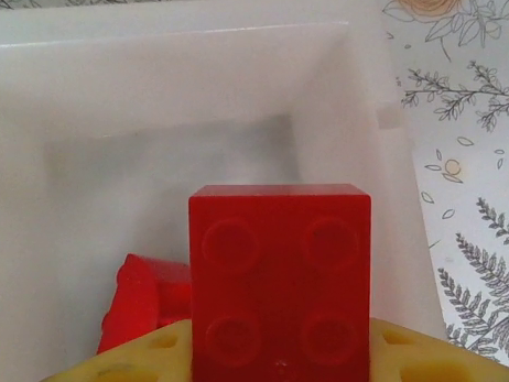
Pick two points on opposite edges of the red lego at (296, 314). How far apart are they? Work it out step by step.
Real size: about 3.0 cm
Opposite edges: (193, 314), (368, 314)
Size in the image = 368 - 193 = 175 px
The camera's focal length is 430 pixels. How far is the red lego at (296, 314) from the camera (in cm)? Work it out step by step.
Depth = focal length * real size / size in the image = 430 * 3.0 / 175 = 7.4 cm
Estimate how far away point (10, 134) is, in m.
0.128
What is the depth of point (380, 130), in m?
0.110
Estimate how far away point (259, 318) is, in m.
0.072
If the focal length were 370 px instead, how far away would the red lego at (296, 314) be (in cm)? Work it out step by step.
Depth = focal length * real size / size in the image = 370 * 3.0 / 175 = 6.3 cm
